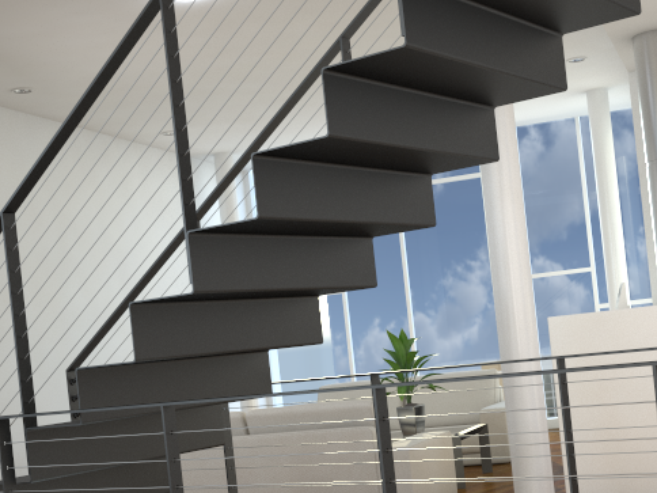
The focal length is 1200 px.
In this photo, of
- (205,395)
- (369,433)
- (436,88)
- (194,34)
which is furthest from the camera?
(194,34)

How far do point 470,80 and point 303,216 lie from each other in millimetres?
588

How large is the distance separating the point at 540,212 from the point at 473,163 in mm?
5987

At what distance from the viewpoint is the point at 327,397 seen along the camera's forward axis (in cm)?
825

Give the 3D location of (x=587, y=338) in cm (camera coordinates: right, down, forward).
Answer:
(109, 39, 506)

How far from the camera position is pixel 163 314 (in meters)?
3.50

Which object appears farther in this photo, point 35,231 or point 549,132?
point 549,132

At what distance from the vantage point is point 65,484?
4.05 meters

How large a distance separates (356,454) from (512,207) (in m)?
1.45

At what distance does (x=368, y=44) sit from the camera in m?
6.54

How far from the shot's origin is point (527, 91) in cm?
358

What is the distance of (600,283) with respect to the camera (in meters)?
9.42

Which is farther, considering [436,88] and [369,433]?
[369,433]

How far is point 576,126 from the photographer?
31.2ft

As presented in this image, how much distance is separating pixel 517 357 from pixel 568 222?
207 inches

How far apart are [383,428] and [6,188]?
4.63 metres

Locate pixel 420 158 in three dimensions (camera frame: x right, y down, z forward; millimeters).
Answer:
(265, -252, 3516)

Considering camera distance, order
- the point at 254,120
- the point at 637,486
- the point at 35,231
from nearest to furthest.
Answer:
the point at 637,486, the point at 35,231, the point at 254,120

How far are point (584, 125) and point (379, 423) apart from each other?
7.08 m

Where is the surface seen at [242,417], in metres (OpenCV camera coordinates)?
(-0.40, 0.80, 5.57)

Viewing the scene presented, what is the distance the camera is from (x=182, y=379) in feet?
12.7

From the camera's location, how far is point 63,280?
7401 mm

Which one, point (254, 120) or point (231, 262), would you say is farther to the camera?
point (254, 120)
